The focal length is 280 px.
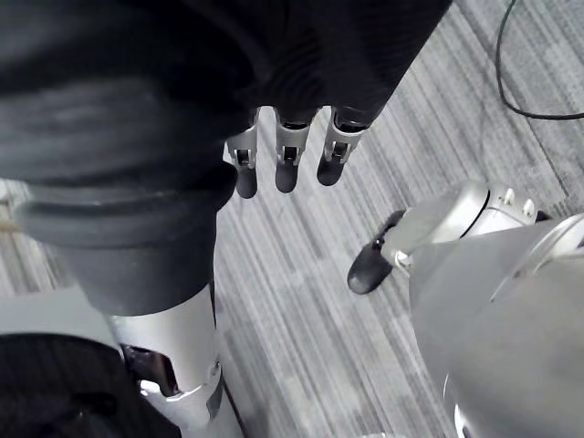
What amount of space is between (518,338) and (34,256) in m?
1.149

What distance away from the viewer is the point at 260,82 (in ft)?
0.175

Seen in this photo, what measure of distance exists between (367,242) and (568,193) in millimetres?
364

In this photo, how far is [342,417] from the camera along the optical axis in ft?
1.968

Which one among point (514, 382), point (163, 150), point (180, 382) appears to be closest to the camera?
point (163, 150)

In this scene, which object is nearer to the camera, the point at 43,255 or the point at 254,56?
the point at 254,56

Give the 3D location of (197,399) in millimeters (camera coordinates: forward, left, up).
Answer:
(68, 21, -42)

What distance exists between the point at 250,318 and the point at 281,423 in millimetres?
251

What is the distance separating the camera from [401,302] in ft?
1.851

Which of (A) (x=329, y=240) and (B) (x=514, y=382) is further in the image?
(A) (x=329, y=240)

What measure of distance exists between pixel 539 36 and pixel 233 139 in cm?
69.2

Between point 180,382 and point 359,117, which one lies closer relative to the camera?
point 180,382

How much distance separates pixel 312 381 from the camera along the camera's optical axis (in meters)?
0.618

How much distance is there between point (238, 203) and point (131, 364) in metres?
0.612

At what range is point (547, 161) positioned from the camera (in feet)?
1.635

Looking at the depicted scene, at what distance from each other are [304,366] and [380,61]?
2.154ft

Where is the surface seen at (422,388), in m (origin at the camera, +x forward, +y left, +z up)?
(0.554, -0.280, -0.319)

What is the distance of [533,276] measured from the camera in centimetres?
12.2

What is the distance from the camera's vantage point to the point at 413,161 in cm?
55.6

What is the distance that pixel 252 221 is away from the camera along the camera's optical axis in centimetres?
65.6

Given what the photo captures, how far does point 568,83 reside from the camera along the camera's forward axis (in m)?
0.482

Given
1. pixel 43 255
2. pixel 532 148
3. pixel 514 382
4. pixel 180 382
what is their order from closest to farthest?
1. pixel 180 382
2. pixel 514 382
3. pixel 532 148
4. pixel 43 255

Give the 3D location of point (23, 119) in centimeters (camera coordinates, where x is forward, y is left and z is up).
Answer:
(3.5, 3.3, 1.4)
